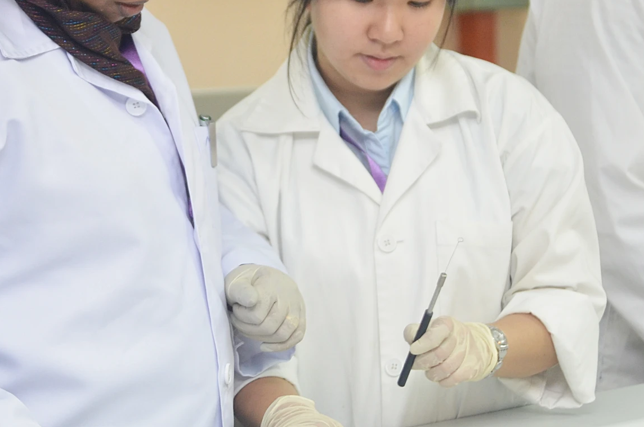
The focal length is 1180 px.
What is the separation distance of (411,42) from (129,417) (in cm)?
60

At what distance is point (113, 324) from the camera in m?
1.20

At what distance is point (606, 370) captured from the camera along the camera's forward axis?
192cm

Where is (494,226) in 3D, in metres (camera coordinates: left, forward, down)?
(-0.22, 1.55, 0.02)

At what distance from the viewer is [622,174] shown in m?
1.75

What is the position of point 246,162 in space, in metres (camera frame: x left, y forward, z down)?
(0.10, 1.59, -0.07)

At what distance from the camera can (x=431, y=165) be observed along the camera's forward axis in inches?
61.6

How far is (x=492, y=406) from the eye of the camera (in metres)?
1.58

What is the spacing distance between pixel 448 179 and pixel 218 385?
443 millimetres

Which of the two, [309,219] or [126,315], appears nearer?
[126,315]

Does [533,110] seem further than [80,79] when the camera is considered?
Yes

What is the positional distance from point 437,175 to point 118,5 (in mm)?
508

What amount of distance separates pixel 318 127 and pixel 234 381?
0.36 m

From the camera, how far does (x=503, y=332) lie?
4.66 feet

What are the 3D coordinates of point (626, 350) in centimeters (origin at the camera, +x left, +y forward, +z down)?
(-48, 189, 22)

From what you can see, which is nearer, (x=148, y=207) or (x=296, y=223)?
(x=148, y=207)

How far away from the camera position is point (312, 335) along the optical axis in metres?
1.55

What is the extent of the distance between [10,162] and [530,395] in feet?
2.35

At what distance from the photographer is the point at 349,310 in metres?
1.54

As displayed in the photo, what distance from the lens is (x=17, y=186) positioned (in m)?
1.14

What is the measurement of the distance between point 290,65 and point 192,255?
44 centimetres
